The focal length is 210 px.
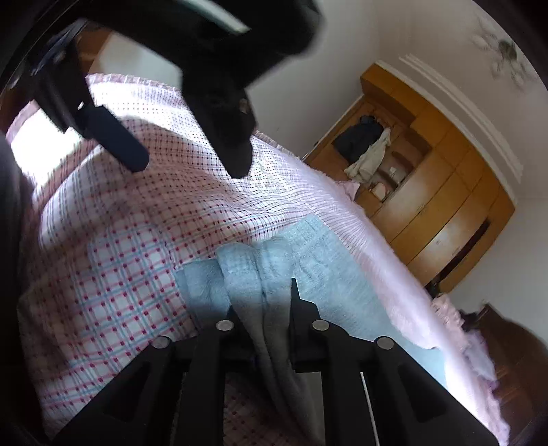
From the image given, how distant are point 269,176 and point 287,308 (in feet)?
1.013

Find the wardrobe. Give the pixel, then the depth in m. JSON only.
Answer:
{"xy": [438, 206], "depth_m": 2.129}

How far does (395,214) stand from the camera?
2.433m

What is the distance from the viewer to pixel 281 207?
0.291 meters

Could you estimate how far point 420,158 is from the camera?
97.58 inches

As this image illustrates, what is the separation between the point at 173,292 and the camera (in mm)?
94

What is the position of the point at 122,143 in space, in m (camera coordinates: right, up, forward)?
(-0.101, 0.057, 0.103)

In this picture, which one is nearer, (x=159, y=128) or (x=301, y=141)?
(x=159, y=128)

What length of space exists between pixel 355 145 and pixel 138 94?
3196 mm

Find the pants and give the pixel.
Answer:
(325,261)

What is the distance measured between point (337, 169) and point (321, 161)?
12.23 inches

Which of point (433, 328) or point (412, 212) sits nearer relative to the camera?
point (433, 328)

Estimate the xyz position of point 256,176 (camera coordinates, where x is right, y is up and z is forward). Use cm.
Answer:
(-3.0, 8.4, 32.1)

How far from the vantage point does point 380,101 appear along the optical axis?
2.610 m

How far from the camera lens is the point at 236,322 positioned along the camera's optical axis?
0.081 meters

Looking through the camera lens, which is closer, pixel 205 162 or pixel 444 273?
pixel 205 162

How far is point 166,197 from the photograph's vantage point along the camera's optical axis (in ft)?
0.453

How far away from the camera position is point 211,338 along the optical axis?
0.068m

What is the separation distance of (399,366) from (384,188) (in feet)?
9.919
